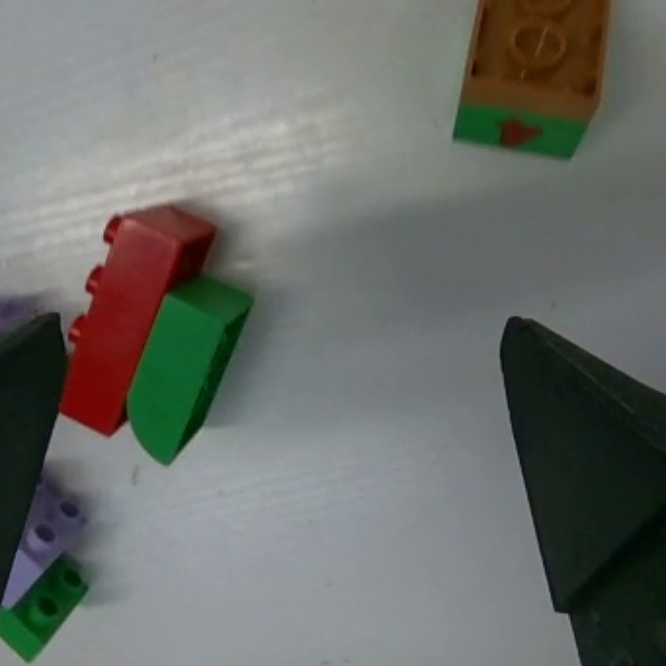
If the arm jogs its gripper a bit to the right in the camera image, does that move it toward or away from the brown lego located at <541, 16>? Answer in JSON.
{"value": "toward"}

Were the photo printed and hung upside down on a wall, which of the brown lego located at <541, 16> or the green brick located at <200, 323> would be seen nearer the ceiling? Answer in JSON.
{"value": "the green brick"}

In a left-right mirrored copy of this photo, which side shows the brown lego located at <541, 16>, right or left? Answer in JSON.
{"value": "left"}

If a printer prints this photo starting from its bottom edge, which of the green lego located at <555, 137> or the green brick located at <200, 323> gets printed first? Answer in JSON.
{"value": "the green brick"}

Tracing a straight line with your finger from the green lego located at <555, 137> toward the green brick located at <200, 323>, do you move left or right? Answer in JSON.
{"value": "left"}

Reading the picture like a line of English text, which of the green brick located at <200, 323> or the green lego located at <555, 137> would you reach first? Answer in JSON.
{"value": "the green brick"}

